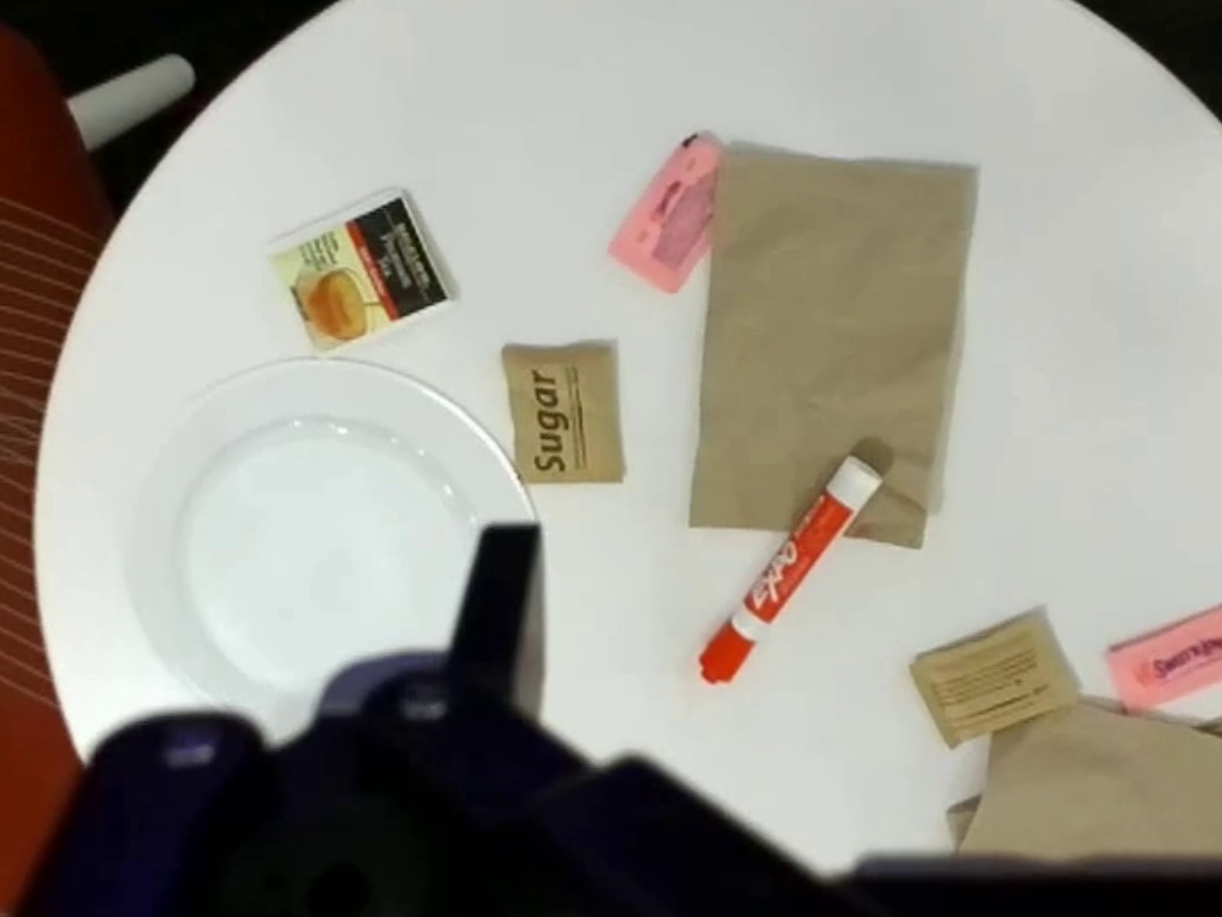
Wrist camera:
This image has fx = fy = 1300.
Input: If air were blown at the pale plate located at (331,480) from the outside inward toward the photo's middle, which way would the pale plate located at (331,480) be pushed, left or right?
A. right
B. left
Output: A
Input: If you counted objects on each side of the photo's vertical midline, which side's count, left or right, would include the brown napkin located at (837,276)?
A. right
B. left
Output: A
